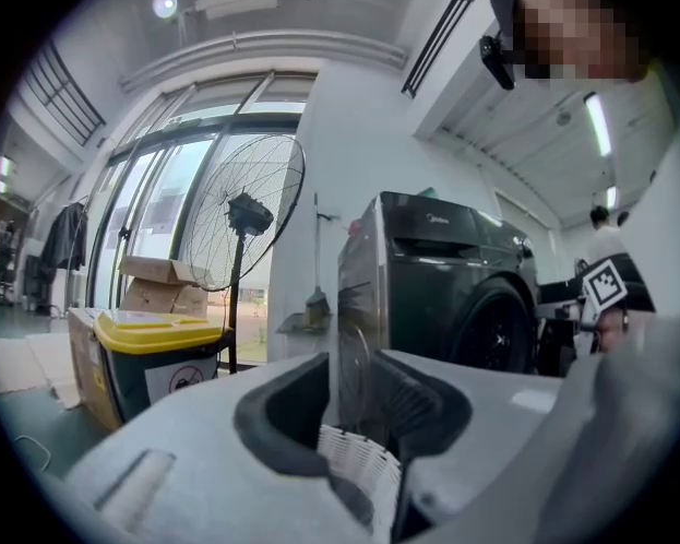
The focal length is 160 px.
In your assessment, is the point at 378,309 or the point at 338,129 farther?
the point at 338,129

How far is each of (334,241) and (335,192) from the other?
0.38 meters

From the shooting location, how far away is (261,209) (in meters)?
0.72

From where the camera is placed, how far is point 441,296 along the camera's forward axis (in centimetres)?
23.7

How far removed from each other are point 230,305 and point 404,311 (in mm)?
730

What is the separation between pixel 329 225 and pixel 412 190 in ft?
2.73

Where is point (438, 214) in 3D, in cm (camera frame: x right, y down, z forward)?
(18.0, -10.6, 26.8)

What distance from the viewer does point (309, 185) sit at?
3.563ft

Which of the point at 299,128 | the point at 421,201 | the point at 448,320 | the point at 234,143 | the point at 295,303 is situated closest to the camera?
the point at 448,320

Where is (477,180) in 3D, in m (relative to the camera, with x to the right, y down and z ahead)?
(1.782, -1.197, 1.597)

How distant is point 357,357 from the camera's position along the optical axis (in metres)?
0.37

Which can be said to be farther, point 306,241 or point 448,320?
point 306,241

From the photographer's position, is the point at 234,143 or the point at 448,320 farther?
the point at 234,143

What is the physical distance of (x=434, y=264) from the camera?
9.65 inches

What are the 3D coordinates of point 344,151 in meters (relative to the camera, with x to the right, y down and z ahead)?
(0.032, -1.014, 1.203)

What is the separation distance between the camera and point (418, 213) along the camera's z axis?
26.3cm

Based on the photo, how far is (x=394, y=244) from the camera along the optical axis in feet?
0.81

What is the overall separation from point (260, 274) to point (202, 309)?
0.50 m

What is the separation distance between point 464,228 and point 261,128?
7.800 ft

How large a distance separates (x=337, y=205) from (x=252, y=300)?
97.1cm

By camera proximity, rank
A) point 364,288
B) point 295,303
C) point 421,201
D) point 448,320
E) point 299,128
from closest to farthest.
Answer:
point 448,320 < point 421,201 < point 364,288 < point 295,303 < point 299,128

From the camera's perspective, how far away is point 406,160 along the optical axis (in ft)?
4.40

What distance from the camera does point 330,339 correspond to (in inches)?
27.58
